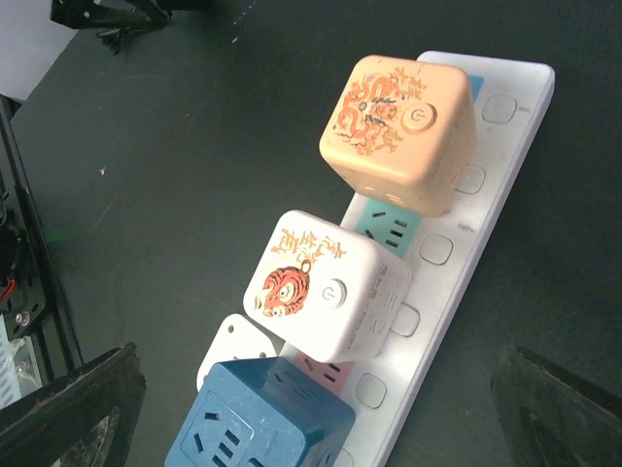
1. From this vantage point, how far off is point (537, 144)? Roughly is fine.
About 0.22 m.
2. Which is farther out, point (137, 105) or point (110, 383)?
Point (137, 105).
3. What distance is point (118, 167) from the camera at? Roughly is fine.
About 0.40 m.
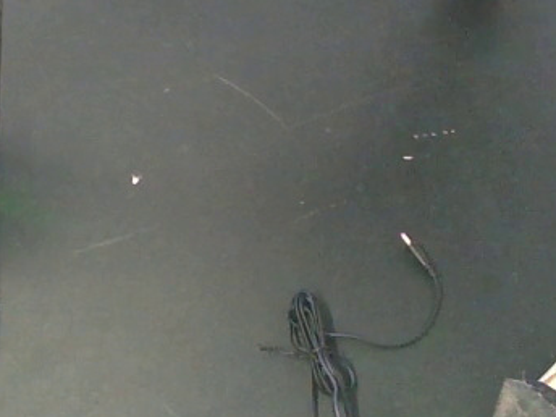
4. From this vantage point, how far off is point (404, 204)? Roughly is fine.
About 0.46 m.
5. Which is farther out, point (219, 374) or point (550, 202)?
Point (550, 202).
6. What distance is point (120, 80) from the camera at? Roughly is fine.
About 0.52 m.
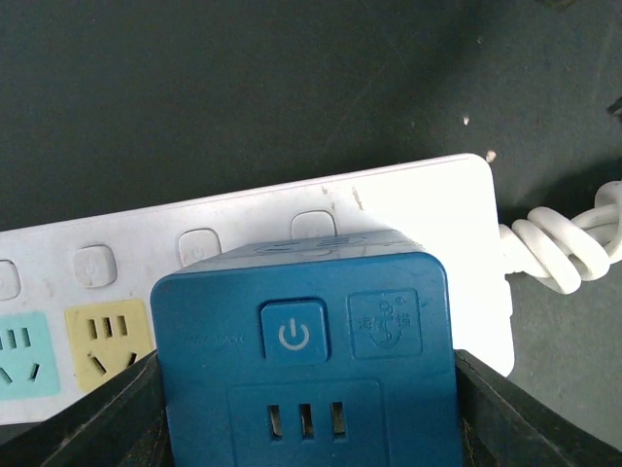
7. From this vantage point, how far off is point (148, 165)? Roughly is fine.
About 0.17 m.
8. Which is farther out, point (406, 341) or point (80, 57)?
Point (80, 57).
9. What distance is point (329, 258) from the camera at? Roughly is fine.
About 0.08 m.
